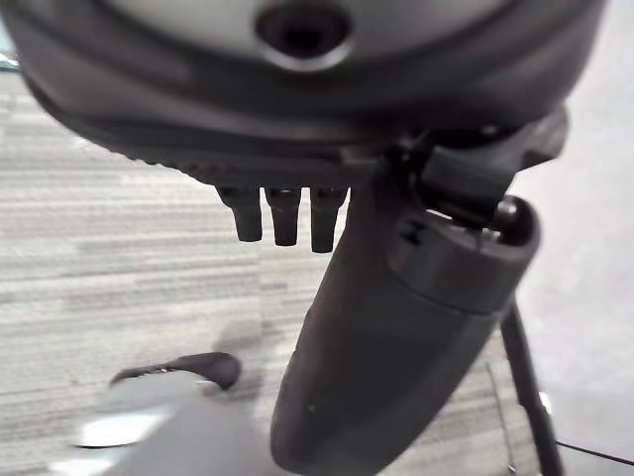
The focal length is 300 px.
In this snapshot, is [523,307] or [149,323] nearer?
[149,323]

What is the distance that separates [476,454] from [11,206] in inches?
41.99

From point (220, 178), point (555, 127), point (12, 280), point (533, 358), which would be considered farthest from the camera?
point (533, 358)

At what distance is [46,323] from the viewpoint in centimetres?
51.1

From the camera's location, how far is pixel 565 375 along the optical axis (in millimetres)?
610

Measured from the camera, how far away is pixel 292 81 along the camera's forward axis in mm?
41

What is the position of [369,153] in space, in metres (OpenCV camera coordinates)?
(0.009, -0.016, 0.050)

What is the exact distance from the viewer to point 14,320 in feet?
1.640

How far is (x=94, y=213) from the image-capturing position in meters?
0.576

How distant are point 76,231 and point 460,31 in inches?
27.66

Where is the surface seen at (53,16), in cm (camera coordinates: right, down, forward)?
(-4.0, -3.5, 4.4)

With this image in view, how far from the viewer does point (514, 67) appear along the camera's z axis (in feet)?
0.121

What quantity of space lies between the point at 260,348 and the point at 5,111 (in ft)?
2.302

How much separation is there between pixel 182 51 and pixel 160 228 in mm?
624

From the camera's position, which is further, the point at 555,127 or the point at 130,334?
the point at 130,334

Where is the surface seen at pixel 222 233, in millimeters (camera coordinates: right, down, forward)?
(-200, -30, 628)

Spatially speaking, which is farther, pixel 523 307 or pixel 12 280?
pixel 523 307

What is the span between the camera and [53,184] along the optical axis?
573mm

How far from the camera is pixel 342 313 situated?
69 millimetres

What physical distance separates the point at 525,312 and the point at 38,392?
37.70 inches

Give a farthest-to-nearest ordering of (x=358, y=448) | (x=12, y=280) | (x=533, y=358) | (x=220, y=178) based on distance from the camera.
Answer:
(x=533, y=358) > (x=12, y=280) > (x=358, y=448) > (x=220, y=178)

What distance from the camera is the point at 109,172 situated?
60.5 centimetres

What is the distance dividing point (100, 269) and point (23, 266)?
0.121 m
